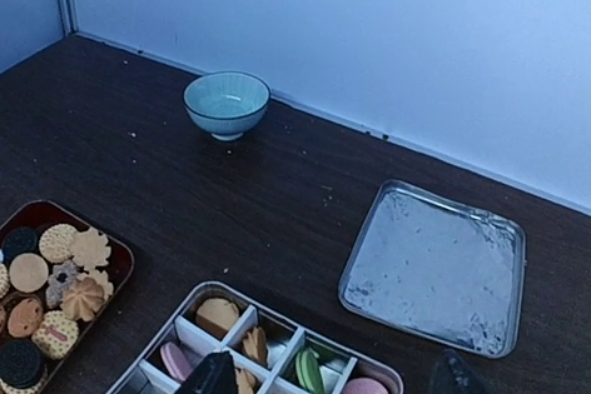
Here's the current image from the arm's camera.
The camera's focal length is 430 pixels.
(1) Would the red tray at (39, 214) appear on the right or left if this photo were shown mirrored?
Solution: right
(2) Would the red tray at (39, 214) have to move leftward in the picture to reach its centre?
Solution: no
